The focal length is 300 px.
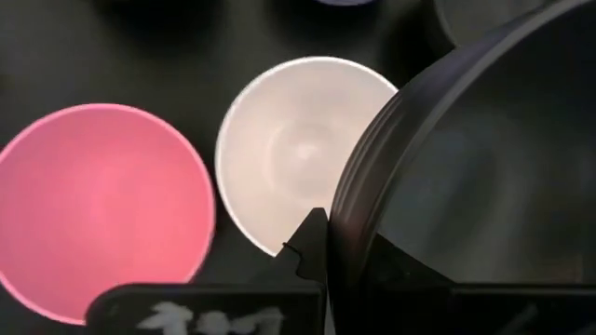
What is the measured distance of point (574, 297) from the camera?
0.034 m

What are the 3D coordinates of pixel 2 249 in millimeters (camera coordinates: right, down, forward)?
(-195, 52, 196)

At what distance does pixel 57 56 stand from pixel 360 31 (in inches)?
10.90

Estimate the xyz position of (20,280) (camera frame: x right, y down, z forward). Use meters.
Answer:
(-0.184, 0.073, 0.197)

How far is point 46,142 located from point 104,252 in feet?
0.309

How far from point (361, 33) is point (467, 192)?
0.210 meters

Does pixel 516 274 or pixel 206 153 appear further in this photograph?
pixel 206 153

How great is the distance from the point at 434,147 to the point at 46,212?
26.8cm

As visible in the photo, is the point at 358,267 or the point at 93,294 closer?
the point at 358,267

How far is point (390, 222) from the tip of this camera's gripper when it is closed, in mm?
29

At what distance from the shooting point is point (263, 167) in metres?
0.255

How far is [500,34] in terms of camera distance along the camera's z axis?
68 mm

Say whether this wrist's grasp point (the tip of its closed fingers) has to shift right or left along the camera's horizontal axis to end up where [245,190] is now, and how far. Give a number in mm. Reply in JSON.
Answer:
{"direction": "left", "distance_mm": 51}

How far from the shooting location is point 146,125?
0.213 metres

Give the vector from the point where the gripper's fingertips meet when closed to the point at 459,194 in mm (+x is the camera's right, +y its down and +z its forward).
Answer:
(60, -8, 22)

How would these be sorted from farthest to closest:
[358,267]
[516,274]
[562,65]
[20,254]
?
[20,254] > [516,274] > [562,65] > [358,267]

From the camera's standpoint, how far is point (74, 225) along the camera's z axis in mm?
237

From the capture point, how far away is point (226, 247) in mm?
274

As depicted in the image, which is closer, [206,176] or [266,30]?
[206,176]

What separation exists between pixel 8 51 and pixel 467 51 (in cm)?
35.9

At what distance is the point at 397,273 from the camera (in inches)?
2.40

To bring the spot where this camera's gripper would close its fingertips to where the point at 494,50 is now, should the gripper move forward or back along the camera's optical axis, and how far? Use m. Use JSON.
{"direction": "back", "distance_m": 0.046}

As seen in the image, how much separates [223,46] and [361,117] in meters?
0.144

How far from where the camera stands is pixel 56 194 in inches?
8.99

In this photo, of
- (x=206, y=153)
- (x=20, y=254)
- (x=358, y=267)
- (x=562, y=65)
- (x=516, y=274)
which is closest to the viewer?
(x=358, y=267)

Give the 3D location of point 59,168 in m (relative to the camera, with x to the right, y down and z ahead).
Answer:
(-0.180, -0.001, 0.223)

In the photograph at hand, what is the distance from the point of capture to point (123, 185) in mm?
261
